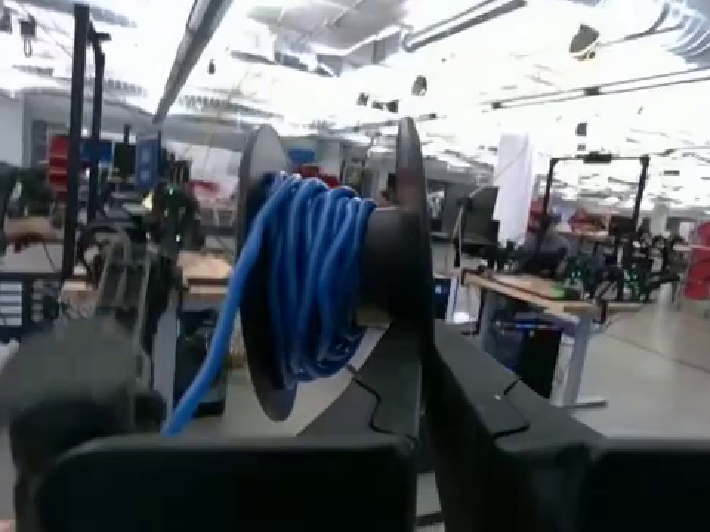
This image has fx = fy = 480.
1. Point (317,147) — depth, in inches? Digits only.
205.3
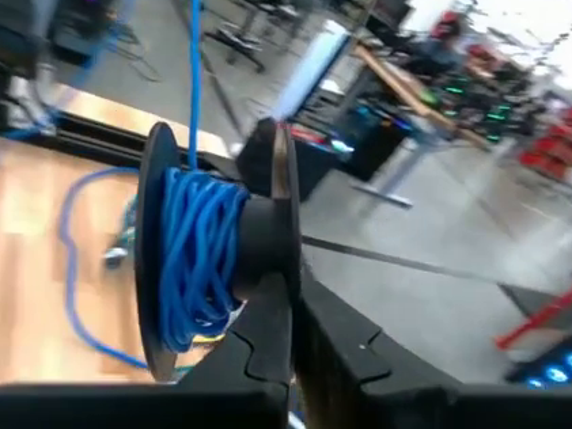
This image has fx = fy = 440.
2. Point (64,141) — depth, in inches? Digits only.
21.7
